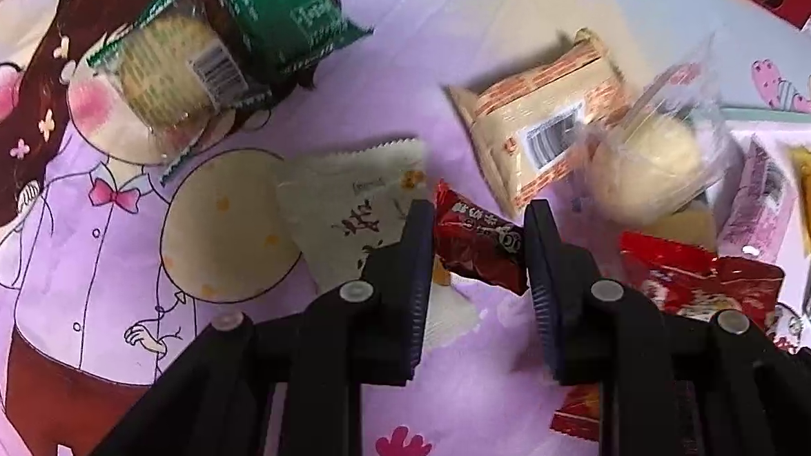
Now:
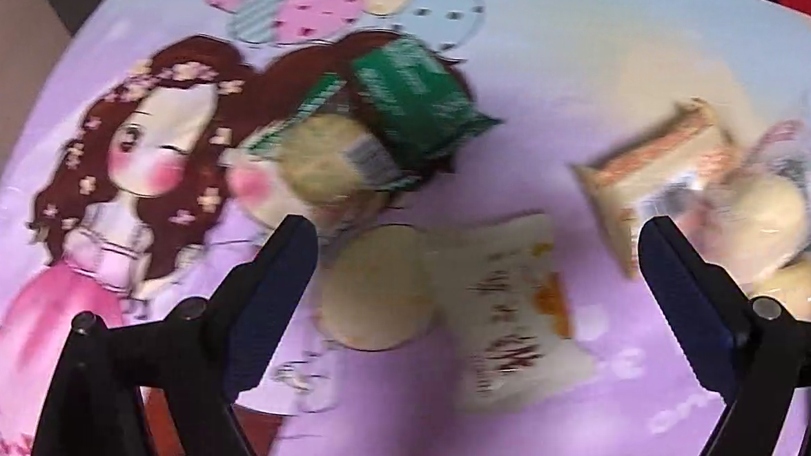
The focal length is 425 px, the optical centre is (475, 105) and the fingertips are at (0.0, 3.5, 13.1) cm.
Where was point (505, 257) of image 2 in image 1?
[371, 189]
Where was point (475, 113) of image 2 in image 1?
[340, 21]
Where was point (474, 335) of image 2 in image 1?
[338, 282]
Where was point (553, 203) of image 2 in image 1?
[427, 128]
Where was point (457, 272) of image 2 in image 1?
[316, 207]
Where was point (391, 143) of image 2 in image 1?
[243, 53]
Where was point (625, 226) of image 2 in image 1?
[507, 158]
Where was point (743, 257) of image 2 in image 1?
[634, 201]
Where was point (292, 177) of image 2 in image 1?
[131, 93]
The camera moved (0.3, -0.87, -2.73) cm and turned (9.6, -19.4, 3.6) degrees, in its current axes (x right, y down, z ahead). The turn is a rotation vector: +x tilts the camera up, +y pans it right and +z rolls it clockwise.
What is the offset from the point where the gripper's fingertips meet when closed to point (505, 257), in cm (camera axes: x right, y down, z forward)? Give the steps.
In image 1: (371, 189)
Lens distortion: too large to triangulate
Depth by eye ≈ 18.4 cm
Right of the camera ≈ 1.4 cm
Down from the camera ≈ 6.9 cm
Offset = (right, down, depth) - fingertips = (1.4, 6.9, 18.4) - (0.0, 3.5, 13.1) = (1.4, 3.4, 5.3) cm
If I closed now, would that point be between the fingertips? no
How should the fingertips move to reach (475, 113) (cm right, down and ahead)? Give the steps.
In image 1: (340, 21)
Lens distortion: too large to triangulate
Depth by eye ≈ 22.2 cm
Right of the camera = (x - centre x) * depth / focal length = (475 - 475) * 22.2 / 425 = 0.0 cm
Down from the camera = (y - centre y) * depth / focal length = (113 - 105) * 22.2 / 425 = 0.4 cm
Offset = (right, down, depth) - fingertips = (0.0, 0.4, 22.2) - (0.0, 3.5, 13.1) = (0.0, -3.1, 9.1) cm
If I closed now, would that point be between the fingertips? no
